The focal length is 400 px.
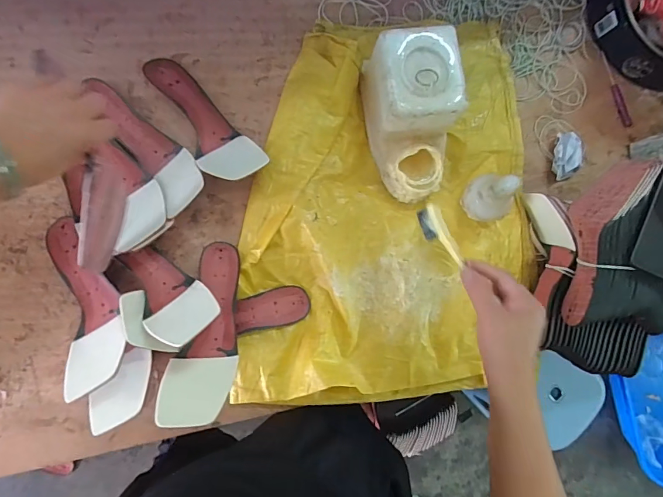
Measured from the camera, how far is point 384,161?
581mm

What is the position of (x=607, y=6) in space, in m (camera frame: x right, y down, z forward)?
(0.440, -0.386, 0.638)

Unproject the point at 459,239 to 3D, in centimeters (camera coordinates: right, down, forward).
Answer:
(19.4, -1.4, 61.0)

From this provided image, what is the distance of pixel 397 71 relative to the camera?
503 millimetres

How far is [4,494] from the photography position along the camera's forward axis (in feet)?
3.87

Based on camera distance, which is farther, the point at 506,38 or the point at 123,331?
the point at 506,38

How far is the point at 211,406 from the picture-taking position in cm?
48.8

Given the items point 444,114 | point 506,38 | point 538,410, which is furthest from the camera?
point 506,38

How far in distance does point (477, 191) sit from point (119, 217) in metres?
0.47

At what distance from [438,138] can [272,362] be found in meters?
0.40

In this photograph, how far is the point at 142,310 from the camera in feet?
1.67

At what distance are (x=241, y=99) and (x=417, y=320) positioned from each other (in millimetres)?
418

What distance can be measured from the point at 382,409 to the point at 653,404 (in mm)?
973

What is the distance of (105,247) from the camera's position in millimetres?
444

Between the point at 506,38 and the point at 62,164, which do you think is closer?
the point at 62,164

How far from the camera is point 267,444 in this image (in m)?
0.47

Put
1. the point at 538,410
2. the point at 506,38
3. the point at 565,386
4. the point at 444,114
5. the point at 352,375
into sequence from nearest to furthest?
the point at 538,410, the point at 444,114, the point at 352,375, the point at 506,38, the point at 565,386

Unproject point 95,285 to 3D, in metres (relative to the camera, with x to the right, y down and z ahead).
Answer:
(-0.314, 0.049, 0.533)

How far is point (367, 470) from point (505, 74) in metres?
0.61

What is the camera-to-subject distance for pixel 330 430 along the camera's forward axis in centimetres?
54.4

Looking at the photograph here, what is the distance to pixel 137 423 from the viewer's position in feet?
1.86

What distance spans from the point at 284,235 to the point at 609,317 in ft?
1.49

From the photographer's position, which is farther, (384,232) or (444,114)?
(384,232)
